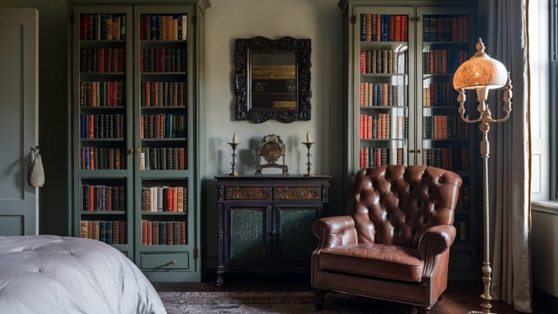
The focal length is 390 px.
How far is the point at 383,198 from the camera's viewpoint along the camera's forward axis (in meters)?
3.11

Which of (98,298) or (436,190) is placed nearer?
(98,298)

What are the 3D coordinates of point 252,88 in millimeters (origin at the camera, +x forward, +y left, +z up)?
(3799, 258, 663)

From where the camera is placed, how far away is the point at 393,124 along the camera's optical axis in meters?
3.51

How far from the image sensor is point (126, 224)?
3461 mm

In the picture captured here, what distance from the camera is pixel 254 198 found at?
11.1ft

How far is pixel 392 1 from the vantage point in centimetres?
345

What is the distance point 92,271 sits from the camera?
66.3 inches

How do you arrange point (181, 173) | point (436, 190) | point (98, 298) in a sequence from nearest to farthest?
point (98, 298), point (436, 190), point (181, 173)

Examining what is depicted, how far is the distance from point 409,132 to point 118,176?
8.46 feet

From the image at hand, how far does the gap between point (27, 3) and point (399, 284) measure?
4194 millimetres

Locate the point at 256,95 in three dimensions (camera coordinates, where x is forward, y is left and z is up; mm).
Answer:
(3795, 217, 594)

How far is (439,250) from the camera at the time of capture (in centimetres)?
243

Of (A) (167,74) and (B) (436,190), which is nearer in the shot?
(B) (436,190)

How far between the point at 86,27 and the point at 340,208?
2.80 m

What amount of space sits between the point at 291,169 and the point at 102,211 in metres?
1.74

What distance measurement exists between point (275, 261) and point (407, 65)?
81.5 inches

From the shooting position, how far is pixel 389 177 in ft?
10.3

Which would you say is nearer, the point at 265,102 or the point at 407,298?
the point at 407,298

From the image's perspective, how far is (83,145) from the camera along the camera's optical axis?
11.9 feet

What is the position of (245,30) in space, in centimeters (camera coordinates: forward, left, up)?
(384, 32, 122)

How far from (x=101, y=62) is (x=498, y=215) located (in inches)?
138

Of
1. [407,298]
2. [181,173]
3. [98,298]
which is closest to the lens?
[98,298]
